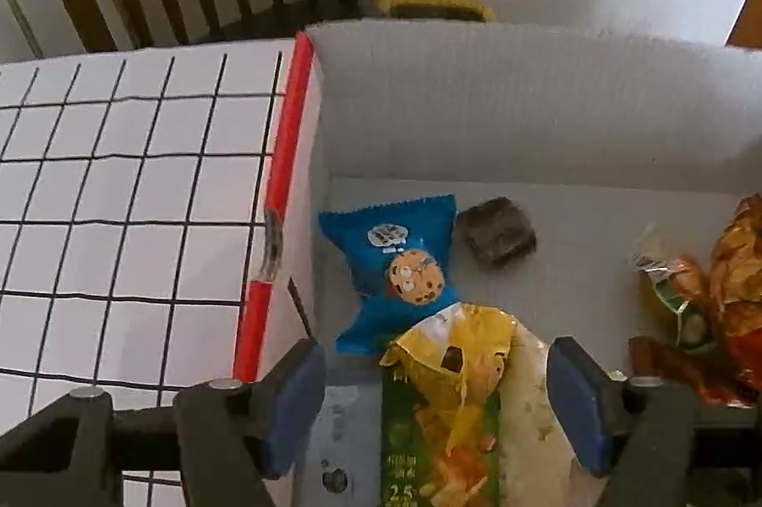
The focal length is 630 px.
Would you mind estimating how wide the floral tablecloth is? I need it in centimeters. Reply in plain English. I can't answer that: there isn't a floral tablecloth in the photo.
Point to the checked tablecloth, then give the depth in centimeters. [21, 214], 33.3 centimeters
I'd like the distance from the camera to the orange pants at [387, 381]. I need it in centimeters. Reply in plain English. I can't find the orange pants in this picture.
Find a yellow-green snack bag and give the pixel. [444, 433]
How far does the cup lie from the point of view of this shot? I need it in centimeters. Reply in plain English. I can't spot any cup.
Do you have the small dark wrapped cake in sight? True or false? True.
